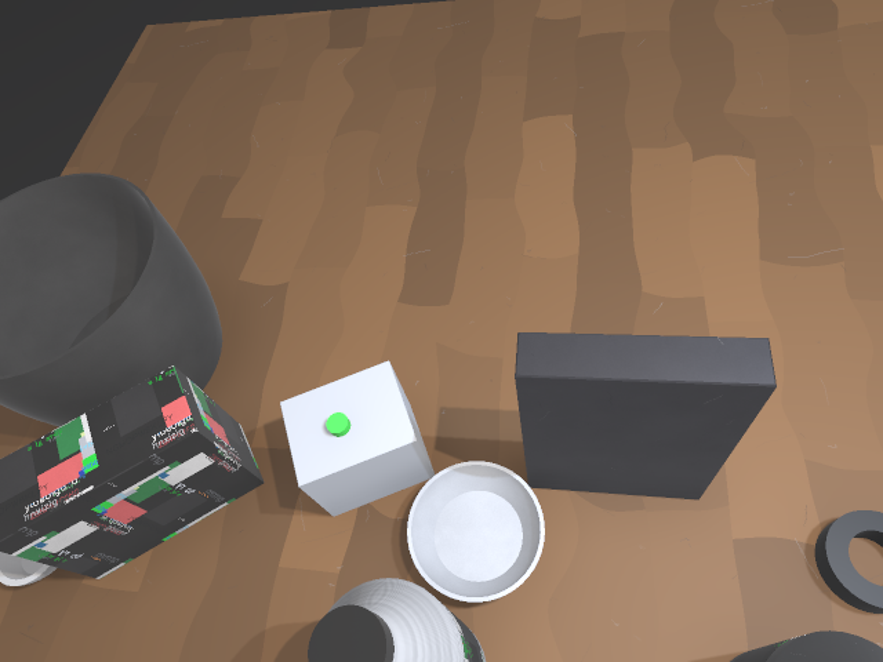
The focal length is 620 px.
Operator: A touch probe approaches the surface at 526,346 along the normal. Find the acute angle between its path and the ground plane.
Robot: 90°
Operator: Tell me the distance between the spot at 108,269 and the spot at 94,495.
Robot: 257 millimeters
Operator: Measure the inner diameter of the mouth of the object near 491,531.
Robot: 85 millimeters
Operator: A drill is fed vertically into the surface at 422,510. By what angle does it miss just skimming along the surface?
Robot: 31°
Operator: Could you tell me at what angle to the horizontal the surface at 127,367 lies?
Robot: 88°
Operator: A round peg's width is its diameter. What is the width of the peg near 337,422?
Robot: 14 millimeters
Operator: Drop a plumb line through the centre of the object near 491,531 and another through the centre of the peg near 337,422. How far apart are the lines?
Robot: 99 millimeters
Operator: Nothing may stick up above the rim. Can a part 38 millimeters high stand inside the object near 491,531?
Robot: no
